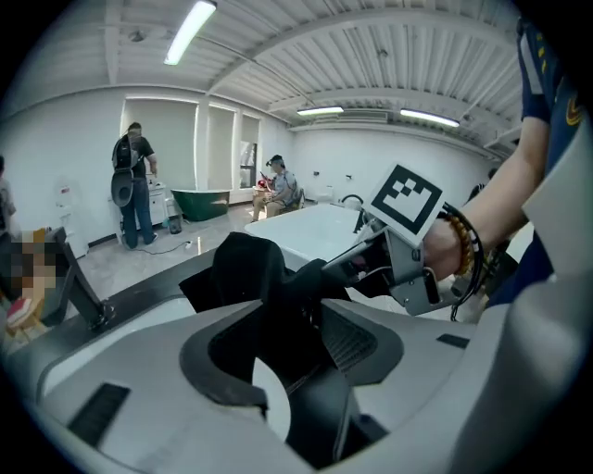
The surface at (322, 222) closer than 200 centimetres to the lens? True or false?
true
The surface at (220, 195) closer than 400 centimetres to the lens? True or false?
true
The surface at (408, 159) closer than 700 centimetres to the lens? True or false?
true
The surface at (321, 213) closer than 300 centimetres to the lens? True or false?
true
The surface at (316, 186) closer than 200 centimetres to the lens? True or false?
false
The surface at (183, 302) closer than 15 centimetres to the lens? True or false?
false
